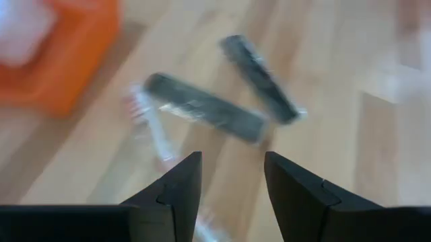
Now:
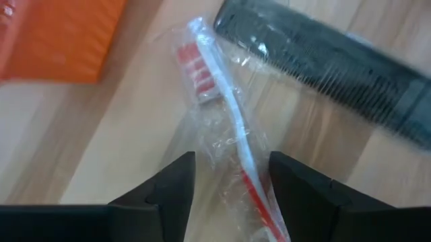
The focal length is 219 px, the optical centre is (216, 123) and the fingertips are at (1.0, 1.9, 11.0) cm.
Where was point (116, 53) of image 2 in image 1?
[82, 100]
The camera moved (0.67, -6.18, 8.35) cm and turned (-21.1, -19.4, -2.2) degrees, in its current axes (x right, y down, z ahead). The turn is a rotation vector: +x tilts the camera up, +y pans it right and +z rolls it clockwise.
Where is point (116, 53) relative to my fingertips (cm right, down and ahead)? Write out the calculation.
Match in image 1: (82, 100)
Lens distortion: small
Corrected for the turn = (82, 100) rotated by (21.1, 19.4, 2.2) degrees = (163, 16)
Shift in x = 163 − 116 = 47 px
Pixels from centre = 163 − 216 = -53 px
Depth = (focal length × move right − pixels from centre × move ahead) / shift = (219 × 0.67 − (-53) × 8.35) / 47 = (146.73 − (-442.55)) / 47 = 589.28 / 47 = 12.5 cm
Right of the camera = (x − centre x) × depth / focal length = (116 − 216) × 12.5 / 219 = -5.7 cm
Down from the camera = (y − centre y) × depth / focal length = (53 − 123) × 12.5 / 219 = -4.0 cm
From the fingertips = (right, down, depth) − fingertips = (-5.7, -4.0, 12.5) − (1.0, 1.9, 11.0) = (-6.7, -5.9, 1.5) cm
Is that point where the fingertips would close? no
